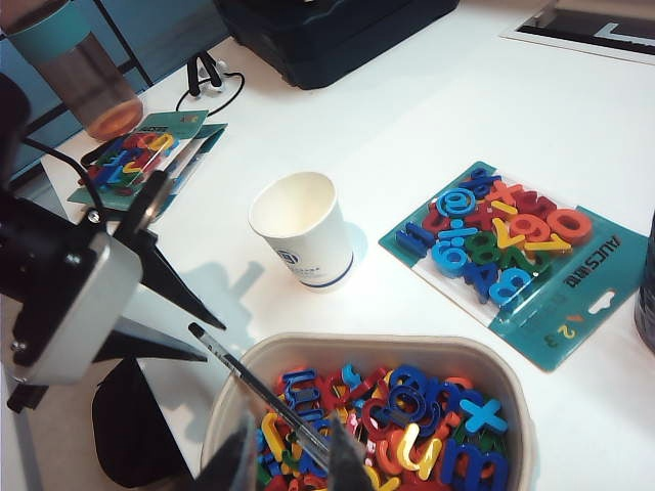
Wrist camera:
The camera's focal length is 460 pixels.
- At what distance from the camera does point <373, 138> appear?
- About 0.526 metres.
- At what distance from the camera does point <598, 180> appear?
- About 0.385 metres.
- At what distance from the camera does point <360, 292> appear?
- About 0.389 metres.
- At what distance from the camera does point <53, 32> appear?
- About 0.613 metres.
